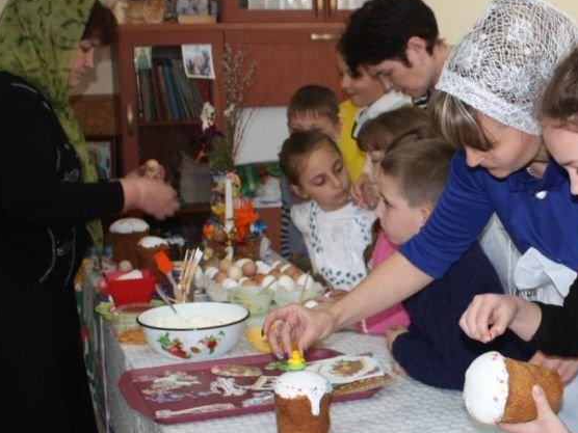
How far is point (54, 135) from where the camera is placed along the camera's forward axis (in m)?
2.53

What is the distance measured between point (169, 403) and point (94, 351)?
1.32 m

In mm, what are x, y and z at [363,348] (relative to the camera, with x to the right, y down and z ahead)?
(164, 292, 2208)

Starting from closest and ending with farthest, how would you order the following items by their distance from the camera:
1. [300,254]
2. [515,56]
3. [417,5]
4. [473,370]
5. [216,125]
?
[473,370], [515,56], [417,5], [300,254], [216,125]

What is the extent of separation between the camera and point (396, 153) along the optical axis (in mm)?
2153

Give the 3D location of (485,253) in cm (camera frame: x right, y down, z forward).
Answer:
(41, 8, 207)

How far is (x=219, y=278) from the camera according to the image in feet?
8.89

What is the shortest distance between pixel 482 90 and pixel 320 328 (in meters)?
0.60

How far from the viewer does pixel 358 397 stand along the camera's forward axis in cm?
183

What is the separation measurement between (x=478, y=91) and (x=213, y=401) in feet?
2.44

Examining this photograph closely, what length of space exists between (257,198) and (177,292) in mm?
2202

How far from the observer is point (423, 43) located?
253 cm

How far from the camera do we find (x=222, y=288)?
104 inches

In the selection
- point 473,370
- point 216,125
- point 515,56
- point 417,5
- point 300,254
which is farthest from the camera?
point 216,125

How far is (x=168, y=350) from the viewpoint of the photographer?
7.07 ft

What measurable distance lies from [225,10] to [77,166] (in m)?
2.19

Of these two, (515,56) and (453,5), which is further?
(453,5)

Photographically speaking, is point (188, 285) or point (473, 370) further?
point (188, 285)

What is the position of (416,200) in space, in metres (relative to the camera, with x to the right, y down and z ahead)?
(0.27, -0.03, 2.11)

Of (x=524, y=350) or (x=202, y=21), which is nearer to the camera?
(x=524, y=350)

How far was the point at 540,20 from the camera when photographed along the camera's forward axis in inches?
63.0

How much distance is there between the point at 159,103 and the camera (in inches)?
185

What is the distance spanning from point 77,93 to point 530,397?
12.9 feet
